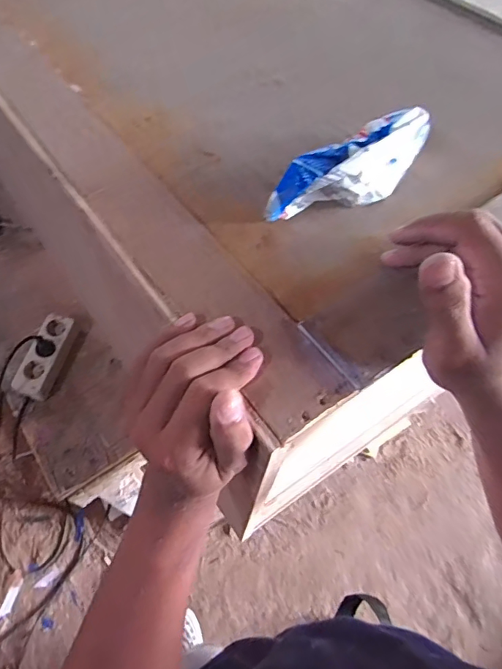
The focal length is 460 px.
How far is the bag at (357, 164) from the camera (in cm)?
36.5
